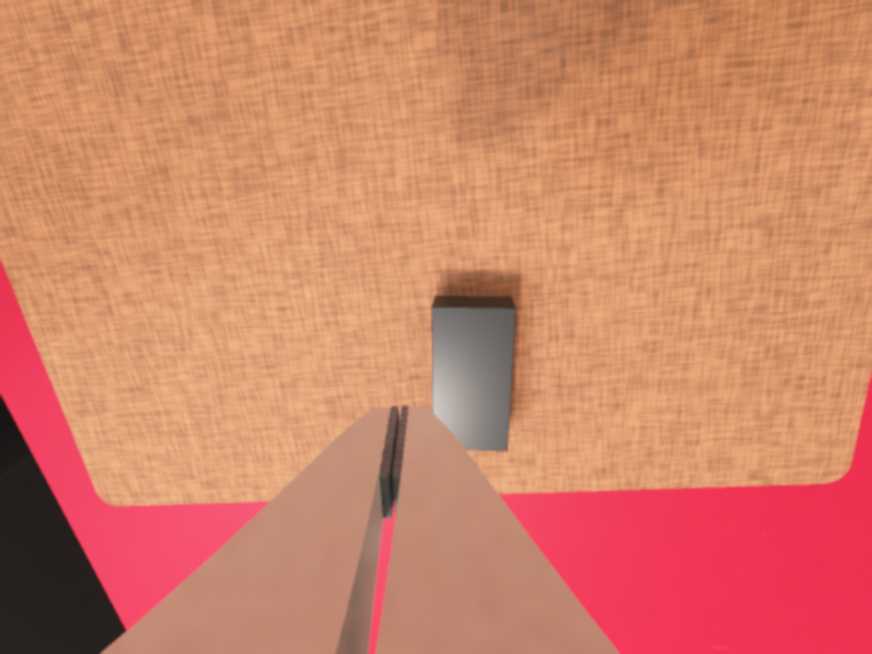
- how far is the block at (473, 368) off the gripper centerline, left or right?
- Just about 2.7 cm to the right.
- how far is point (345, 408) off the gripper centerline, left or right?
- Just about 4.1 cm to the left.
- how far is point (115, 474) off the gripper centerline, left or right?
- Just about 18.8 cm to the left.
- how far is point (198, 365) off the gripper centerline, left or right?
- Just about 12.1 cm to the left.
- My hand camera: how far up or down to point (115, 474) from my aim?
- Go 12.0 cm down.
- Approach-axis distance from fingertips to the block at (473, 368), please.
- Roughly 8.8 cm ahead of the tips.
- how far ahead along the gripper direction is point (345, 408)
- 11.3 cm.
